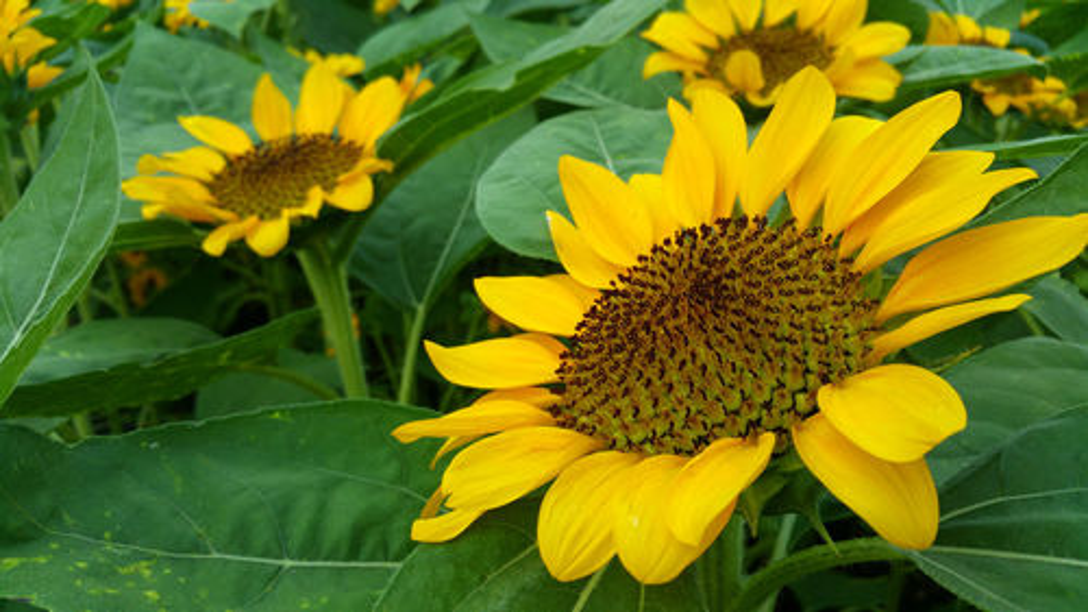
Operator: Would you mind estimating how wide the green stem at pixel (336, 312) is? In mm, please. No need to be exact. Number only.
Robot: 15
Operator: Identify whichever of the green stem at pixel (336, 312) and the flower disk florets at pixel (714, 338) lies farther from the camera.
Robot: green stem
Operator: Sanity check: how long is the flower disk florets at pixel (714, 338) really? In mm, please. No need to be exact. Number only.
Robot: 105
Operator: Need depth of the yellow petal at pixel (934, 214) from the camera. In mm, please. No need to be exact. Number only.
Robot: 487
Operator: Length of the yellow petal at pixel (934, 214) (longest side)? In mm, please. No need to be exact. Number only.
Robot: 61
